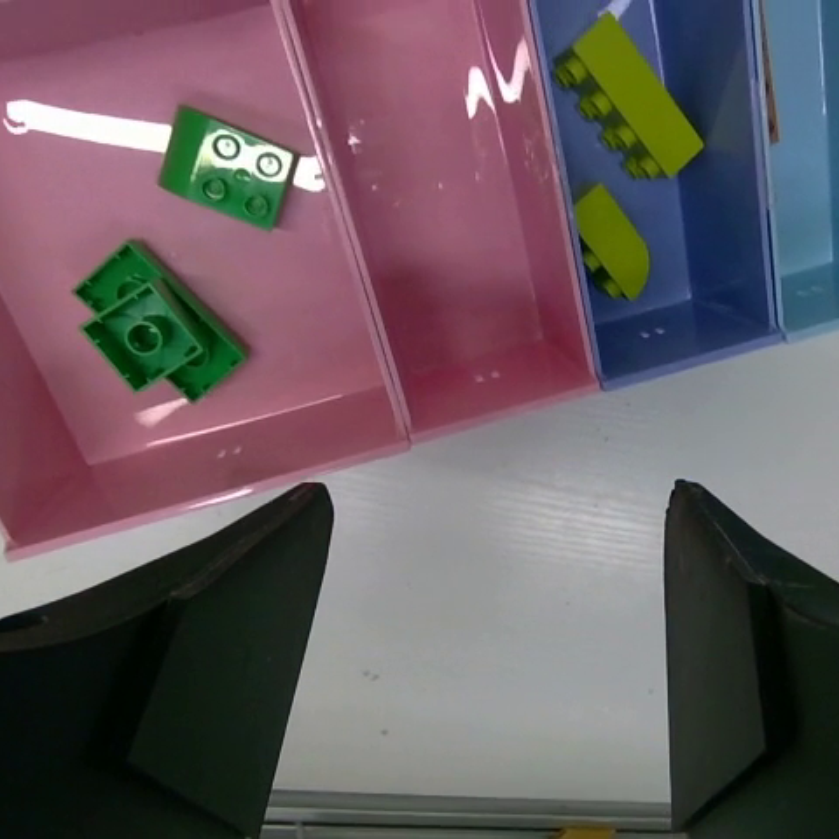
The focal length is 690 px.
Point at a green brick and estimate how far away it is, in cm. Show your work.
Position in the image: (614, 79)
Opposite edges: (578, 39), (677, 172)
Size in the image = sqrt((677 - 578)**2 + (172 - 39)**2) = 166 px
True size ~ 6.3 cm
Depth = focal length * true size / size in the image = 690 * 6.3 / 166 = 26.2 cm
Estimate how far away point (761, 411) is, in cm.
35.9
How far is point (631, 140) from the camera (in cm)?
27.1
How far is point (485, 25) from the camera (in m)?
0.270
